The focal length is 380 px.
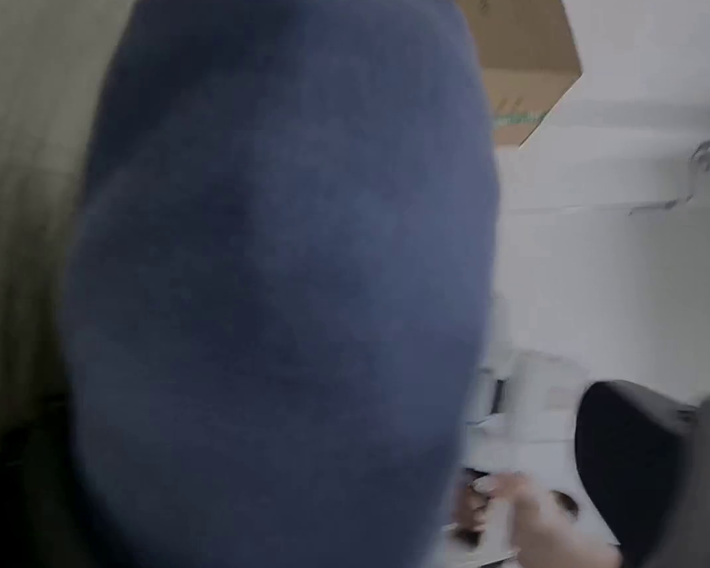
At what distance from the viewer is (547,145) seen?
2.447 meters

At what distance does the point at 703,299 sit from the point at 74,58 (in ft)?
13.621

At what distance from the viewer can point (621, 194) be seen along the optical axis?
2606mm

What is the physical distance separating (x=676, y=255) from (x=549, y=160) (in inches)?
61.46

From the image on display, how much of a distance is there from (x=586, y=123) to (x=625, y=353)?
197.4 centimetres

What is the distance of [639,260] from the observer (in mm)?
2638

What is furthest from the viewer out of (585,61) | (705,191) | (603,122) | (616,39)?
(705,191)

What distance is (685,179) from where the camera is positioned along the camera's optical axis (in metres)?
2.461

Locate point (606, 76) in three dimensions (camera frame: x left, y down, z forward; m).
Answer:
(-1.399, -1.098, 1.537)

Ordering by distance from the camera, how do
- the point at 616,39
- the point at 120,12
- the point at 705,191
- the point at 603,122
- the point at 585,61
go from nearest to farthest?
the point at 120,12 → the point at 616,39 → the point at 585,61 → the point at 603,122 → the point at 705,191

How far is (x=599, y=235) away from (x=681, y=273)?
0.992 m

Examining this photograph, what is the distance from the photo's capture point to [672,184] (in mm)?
2494

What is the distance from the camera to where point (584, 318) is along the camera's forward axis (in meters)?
2.723

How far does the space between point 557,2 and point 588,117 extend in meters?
1.825

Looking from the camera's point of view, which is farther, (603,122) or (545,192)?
(545,192)

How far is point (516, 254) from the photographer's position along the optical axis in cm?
279.0

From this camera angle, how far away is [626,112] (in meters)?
1.895

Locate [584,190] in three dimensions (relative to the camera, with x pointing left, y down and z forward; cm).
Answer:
(-191.8, -71.6, 266.7)

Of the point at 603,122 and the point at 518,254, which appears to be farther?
the point at 518,254

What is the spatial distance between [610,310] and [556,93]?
104.72 inches

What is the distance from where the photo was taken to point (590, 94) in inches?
69.63

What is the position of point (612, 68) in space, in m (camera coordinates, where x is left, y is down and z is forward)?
(-1.377, -1.096, 1.439)

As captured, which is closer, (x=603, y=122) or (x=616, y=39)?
(x=616, y=39)
